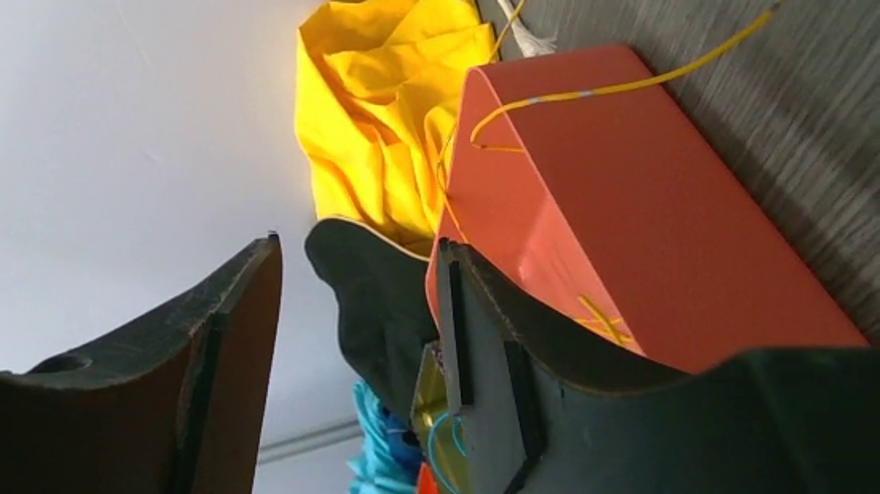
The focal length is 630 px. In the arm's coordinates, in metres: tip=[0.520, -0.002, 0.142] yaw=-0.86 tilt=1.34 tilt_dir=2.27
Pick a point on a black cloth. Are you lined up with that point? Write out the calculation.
Black cloth: at (386, 324)
Spot straight below the gripper: (796, 174)
Error right in the picture ≈ -0.142 m
Error up in the picture ≈ -0.321 m
Picture right, in the arm's axes = (cos(yaw), sin(yaw)) = (cos(-0.86), sin(-0.86)) = (0.652, -0.758)
Picture up, in the arm's axes = (-sin(yaw), cos(yaw)) = (0.758, 0.652)
Move = error right * picture right + error up * picture up = -0.142 * (0.652, -0.758) + (-0.321) * (0.758, 0.652) = (-0.336, -0.102) m
Goal = tip + move = (0.520, -0.002) + (-0.336, -0.102) = (0.184, -0.104) m
Length of the move = sqrt((-0.336)^2 + (-0.102)^2) = 0.351 m
Lined up (within 0.02 m)? 0.351 >= 0.02, so no
